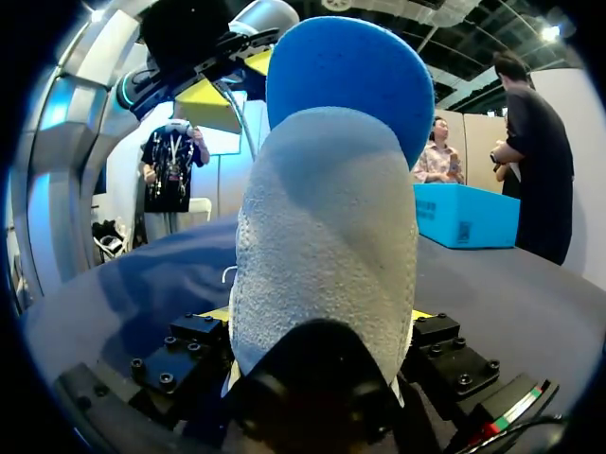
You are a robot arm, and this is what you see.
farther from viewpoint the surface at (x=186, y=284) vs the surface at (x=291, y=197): The surface at (x=186, y=284).
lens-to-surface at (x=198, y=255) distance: 27.3 centimetres.
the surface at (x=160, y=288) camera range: 16.2 centimetres.
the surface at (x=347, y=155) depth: 6.4 centimetres.
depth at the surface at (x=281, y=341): 5.1 centimetres.
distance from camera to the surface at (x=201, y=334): 6.2 centimetres.
